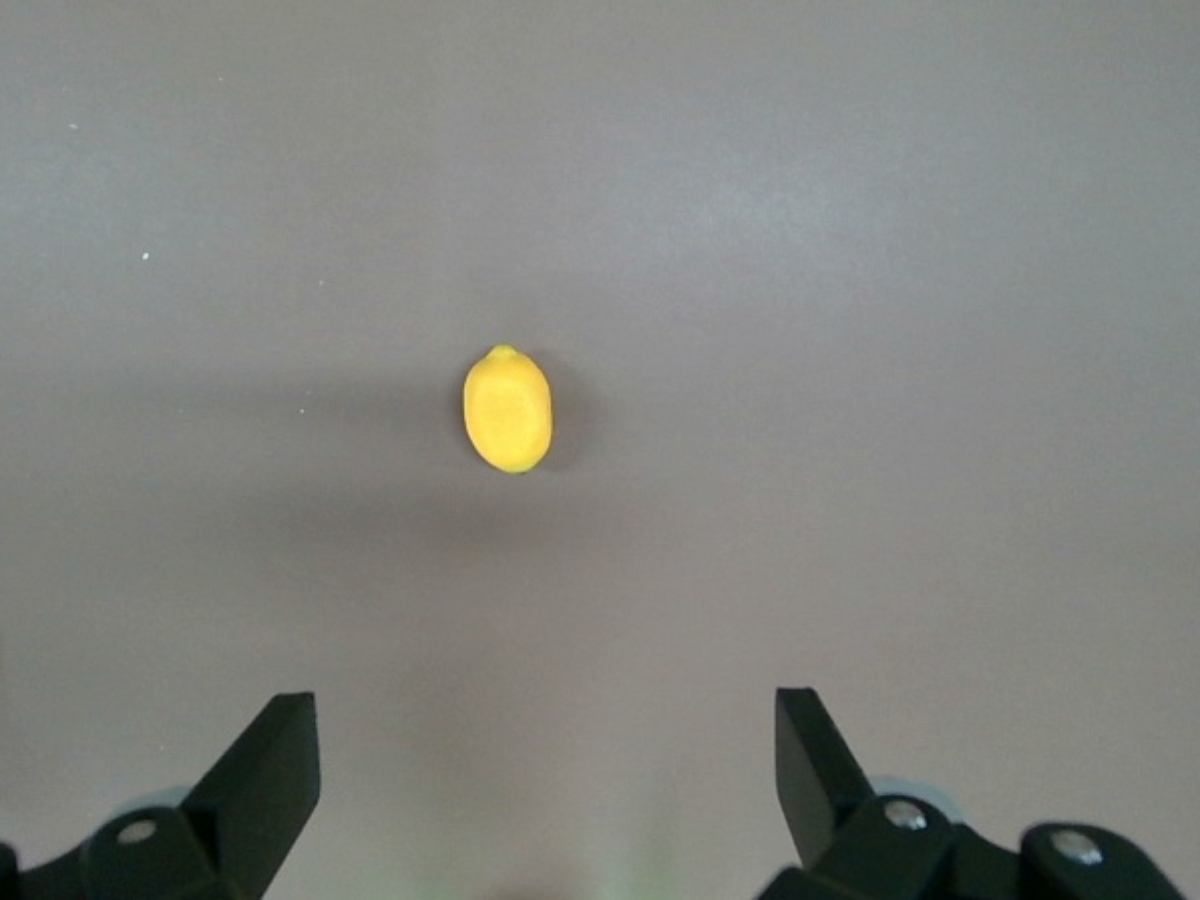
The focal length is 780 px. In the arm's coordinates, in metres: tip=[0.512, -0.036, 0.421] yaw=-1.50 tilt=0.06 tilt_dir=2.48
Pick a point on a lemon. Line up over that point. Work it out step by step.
Lemon: at (505, 386)
Going straight down, the gripper lands at: (599, 411)
Offset right in the picture: about -0.062 m
Offset up in the picture: about 0.024 m
Picture right, in the arm's axes = (cos(yaw), sin(yaw)) = (cos(-1.50), sin(-1.50)) = (0.071, -0.997)
Picture up, in the arm's axes = (-sin(yaw), cos(yaw)) = (0.997, 0.071)
Move = offset right * picture right + offset up * picture up = -0.062 * (0.071, -0.997) + 0.024 * (0.997, 0.071) = (0.020, 0.064) m
Goal = tip + move = (0.512, -0.036) + (0.020, 0.064) = (0.532, 0.028) m
Distance to move = sqrt(0.020^2 + 0.064^2) = 0.067 m
Already lined up (within 0.02 m)? 0.067 >= 0.02, so no
